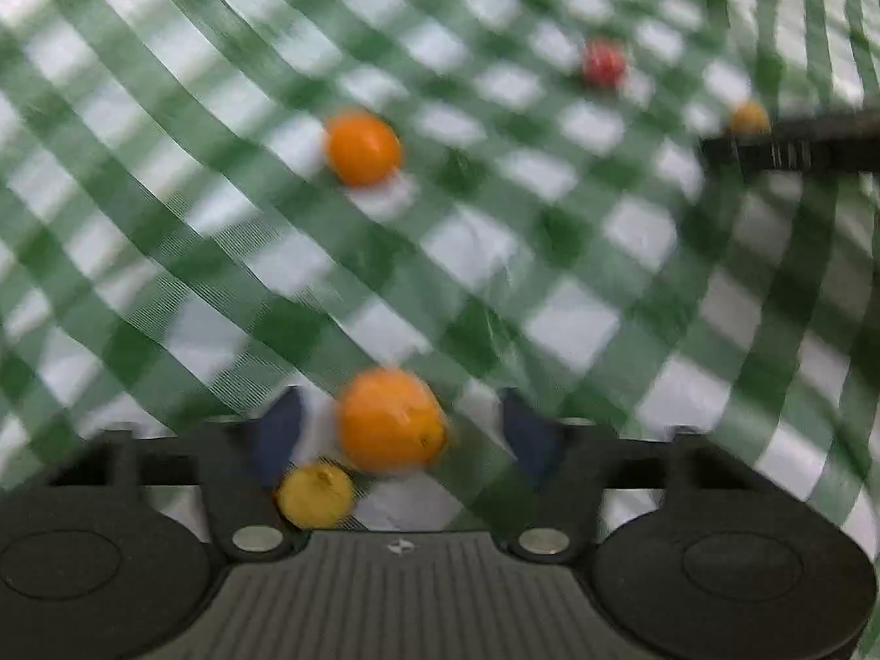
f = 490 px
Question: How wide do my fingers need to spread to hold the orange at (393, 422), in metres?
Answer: 0.037

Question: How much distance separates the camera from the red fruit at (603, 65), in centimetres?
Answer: 25.8

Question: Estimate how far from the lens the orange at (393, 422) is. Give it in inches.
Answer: 6.1

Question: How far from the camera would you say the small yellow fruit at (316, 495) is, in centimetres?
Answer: 15.5

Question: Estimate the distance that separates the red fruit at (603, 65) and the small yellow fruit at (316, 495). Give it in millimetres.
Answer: 274

